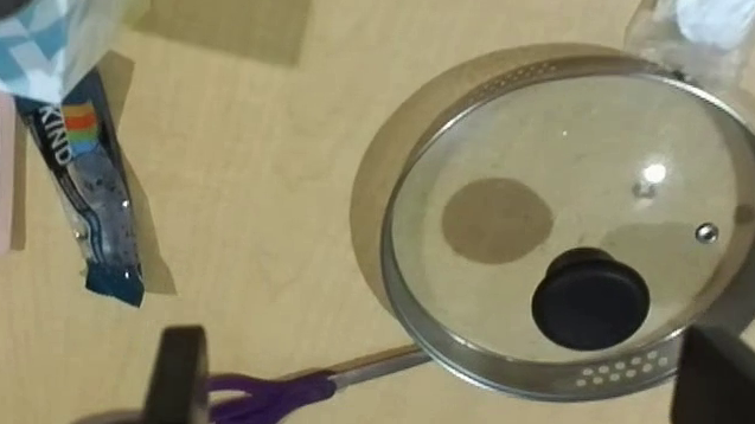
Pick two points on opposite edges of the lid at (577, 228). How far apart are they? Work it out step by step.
Actual size ~ 20.6 cm
Edge pixels: (412, 332), (744, 124)
Size in pixels = sqrt((744 - 412)**2 + (332 - 124)**2) = 392 px
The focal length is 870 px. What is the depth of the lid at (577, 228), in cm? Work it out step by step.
Depth = focal length * actual size / size in pixels = 870 * 20.6 / 392 = 45.7 cm
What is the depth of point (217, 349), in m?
0.573
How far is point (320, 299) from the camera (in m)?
0.539
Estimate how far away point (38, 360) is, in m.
0.601
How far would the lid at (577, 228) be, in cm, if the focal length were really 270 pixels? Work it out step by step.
Depth = focal length * actual size / size in pixels = 270 * 20.6 / 392 = 14.2 cm
